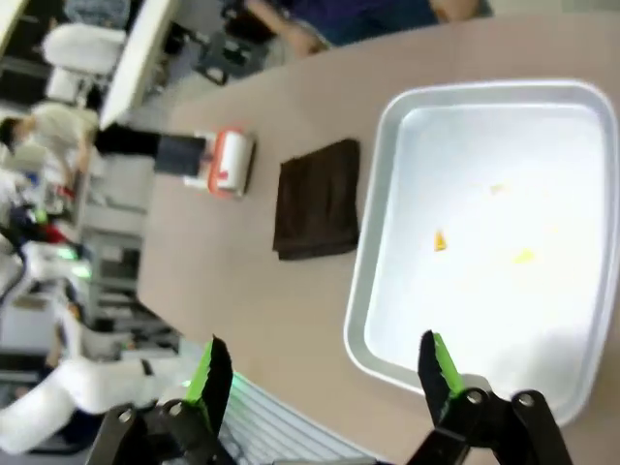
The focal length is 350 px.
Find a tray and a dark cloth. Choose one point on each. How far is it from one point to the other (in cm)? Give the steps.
Tray: at (489, 251), depth ≈ 34.8 cm
Dark cloth: at (317, 189), depth ≈ 52.3 cm
Gap in the image plane ≈ 20.3 cm
Depth gap = 52.3 - 34.8 = 17.5 cm
Total distance = √(gap in the image plane² + depth gap²) = √(20.3² + 17.5²) = 26.8 cm
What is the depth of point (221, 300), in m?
0.666
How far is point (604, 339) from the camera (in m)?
0.248
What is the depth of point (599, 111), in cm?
26.7
